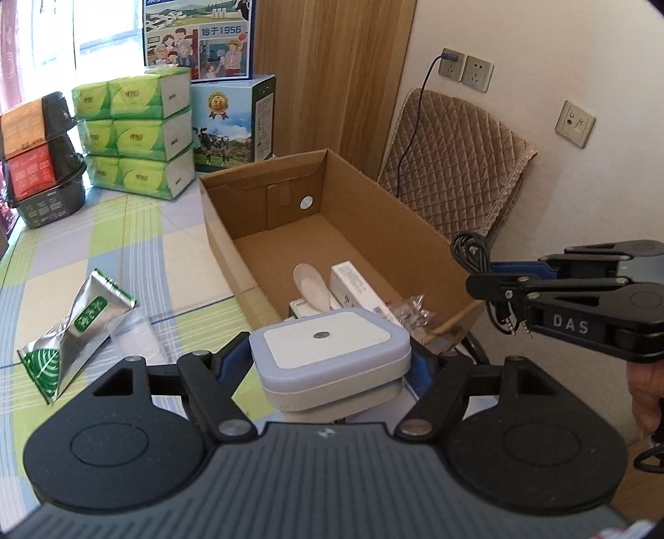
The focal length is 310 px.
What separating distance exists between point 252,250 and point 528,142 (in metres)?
0.674

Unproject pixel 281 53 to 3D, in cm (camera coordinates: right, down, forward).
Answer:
(-10.7, -50.6, 61.2)

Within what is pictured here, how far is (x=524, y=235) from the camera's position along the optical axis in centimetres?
69.0

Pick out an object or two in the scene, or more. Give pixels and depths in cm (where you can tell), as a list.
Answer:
- white spoon [311, 286]: 38.1 cm
- open cardboard box [415, 220]: 36.7 cm
- white carton [357, 286]: 35.2 cm
- quilted chair [452, 162]: 74.1 cm
- cable [477, 257]

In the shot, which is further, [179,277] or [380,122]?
[380,122]

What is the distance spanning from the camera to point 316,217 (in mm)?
549

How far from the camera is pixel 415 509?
0.037m

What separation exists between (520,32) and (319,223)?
681 millimetres

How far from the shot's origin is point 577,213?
536 millimetres

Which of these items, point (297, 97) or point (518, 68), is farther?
point (297, 97)

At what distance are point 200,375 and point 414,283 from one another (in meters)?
0.361

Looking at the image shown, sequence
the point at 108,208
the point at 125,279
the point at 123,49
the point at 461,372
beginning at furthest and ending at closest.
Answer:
the point at 123,49, the point at 108,208, the point at 125,279, the point at 461,372

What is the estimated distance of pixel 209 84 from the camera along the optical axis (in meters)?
0.498

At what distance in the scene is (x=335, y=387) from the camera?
0.103m

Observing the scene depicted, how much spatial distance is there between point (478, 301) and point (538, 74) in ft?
2.051

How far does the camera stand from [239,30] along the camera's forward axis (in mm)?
442

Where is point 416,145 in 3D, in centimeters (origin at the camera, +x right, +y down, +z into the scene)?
(26.2, -34.4, 82.6)

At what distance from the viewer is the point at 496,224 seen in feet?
2.350
